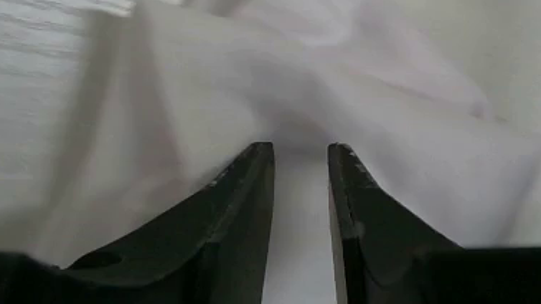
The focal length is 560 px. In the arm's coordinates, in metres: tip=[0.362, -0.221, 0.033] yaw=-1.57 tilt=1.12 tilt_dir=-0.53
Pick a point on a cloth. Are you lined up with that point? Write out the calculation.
Cloth: at (286, 53)
Going straight down, the gripper lands at: (269, 153)
Offset right in the image: about 0.001 m
Offset up in the image: about 0.028 m
Image right, in the arm's axes = (cos(yaw), sin(yaw)) = (cos(-1.57), sin(-1.57)) = (0.001, -1.000)
Image up, in the arm's axes = (-sin(yaw), cos(yaw)) = (1.000, 0.001)
Move = offset right * image right + offset up * image up = 0.001 * (0.001, -1.000) + 0.028 * (1.000, 0.001) = (0.028, -0.001) m
Goal = tip + move = (0.362, -0.221) + (0.028, -0.001) = (0.390, -0.222) m
Length of the move = sqrt(0.028^2 + (-0.001)^2) = 0.028 m
Lined up (within 0.02 m)? 0.028 >= 0.02, so no
